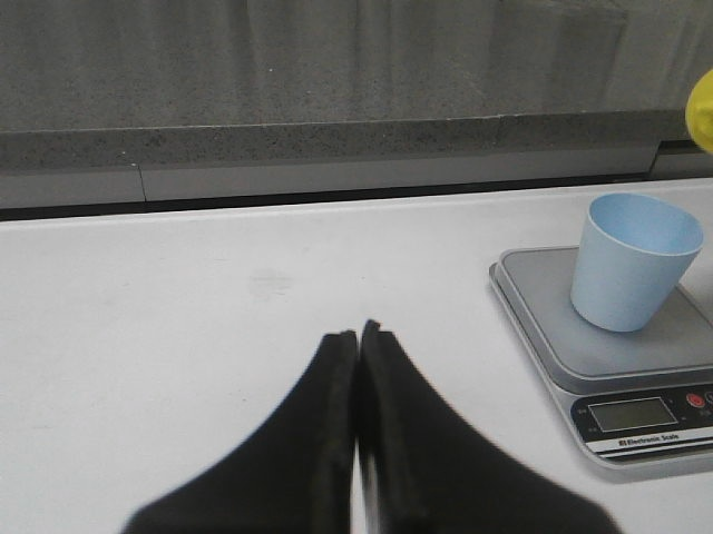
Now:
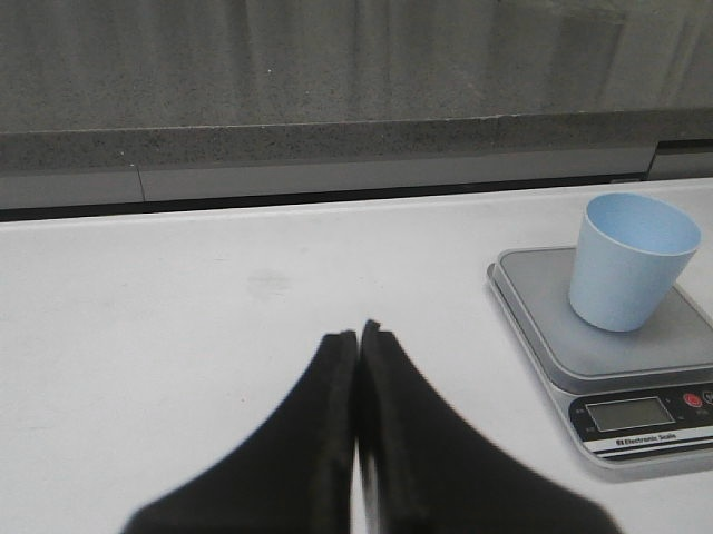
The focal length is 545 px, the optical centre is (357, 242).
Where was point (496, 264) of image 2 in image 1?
[498, 264]
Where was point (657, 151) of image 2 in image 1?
[659, 151]
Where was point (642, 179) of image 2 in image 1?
[644, 179]
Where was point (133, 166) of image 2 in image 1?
[134, 165]
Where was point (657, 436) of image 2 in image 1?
[660, 437]
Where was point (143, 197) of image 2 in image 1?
[144, 197]
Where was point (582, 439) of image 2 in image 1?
[584, 440]
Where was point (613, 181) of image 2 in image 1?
[615, 181]
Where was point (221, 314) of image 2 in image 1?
[222, 314]
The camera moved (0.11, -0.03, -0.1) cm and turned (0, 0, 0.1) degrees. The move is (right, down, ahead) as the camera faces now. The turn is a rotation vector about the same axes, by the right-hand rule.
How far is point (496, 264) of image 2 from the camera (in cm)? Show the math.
Match in image 1: (498, 264)
Lens distortion: small
Corrected for the turn = (498, 264) rotated by (0, 0, -0.1) degrees = (498, 264)
Shift in x = 498 - 496 = 2 px, too small to triangulate
Estimated depth ~ 47.5 cm
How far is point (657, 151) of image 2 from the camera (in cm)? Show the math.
Match in image 1: (659, 151)
Lens distortion: small
Corrected for the turn = (659, 151) rotated by (0, 0, -0.1) degrees = (659, 150)
Shift in x = 659 - 657 = 2 px, too small to triangulate
Estimated depth ~ 66.7 cm
